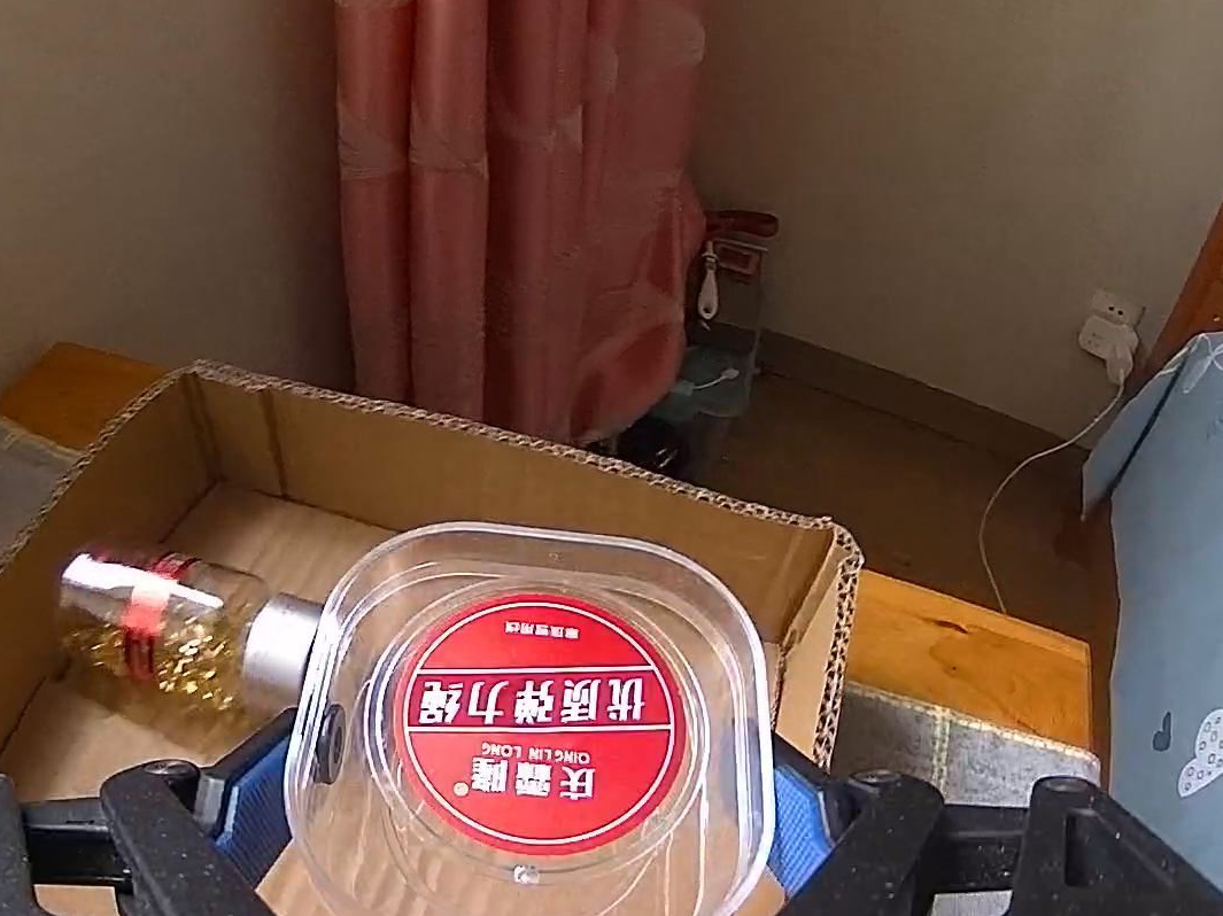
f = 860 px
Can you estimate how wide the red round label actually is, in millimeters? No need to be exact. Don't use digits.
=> forty millimetres
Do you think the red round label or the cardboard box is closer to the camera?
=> the red round label
